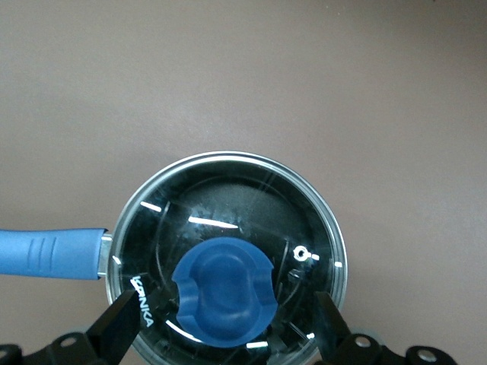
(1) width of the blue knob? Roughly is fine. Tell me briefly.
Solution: Something like 2in.
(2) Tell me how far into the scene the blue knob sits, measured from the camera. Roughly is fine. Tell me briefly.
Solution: 6in, roughly.
